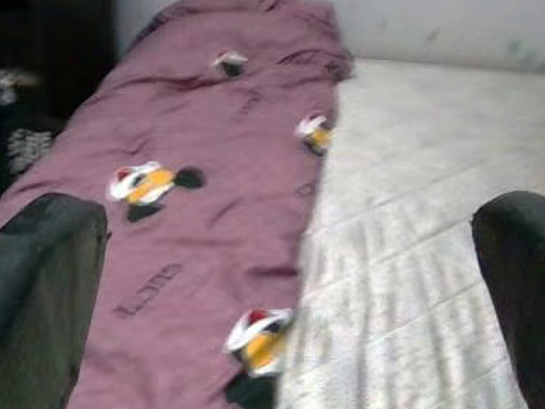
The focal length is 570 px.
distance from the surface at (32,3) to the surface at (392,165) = 27.4 in
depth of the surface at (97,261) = 3.9 in
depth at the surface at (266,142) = 35.4 in
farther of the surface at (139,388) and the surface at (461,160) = The surface at (461,160)
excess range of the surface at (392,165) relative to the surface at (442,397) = 14.3 in
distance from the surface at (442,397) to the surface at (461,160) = 18.9 in
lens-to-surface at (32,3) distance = 39.5 in
